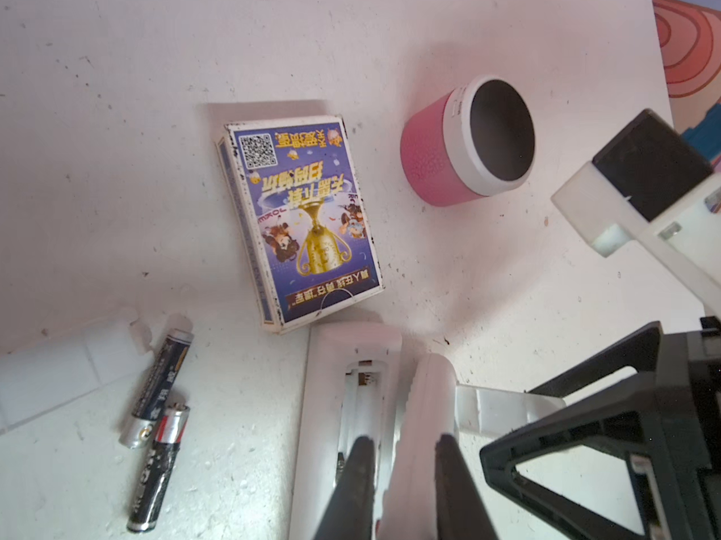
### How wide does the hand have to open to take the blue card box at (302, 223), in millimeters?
around 59 millimeters

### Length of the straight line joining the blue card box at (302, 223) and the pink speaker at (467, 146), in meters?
around 0.090 meters

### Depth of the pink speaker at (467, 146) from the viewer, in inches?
around 7.7 inches

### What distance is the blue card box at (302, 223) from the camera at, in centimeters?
around 17.9 centimeters

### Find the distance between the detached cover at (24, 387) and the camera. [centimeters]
around 13.4 centimeters

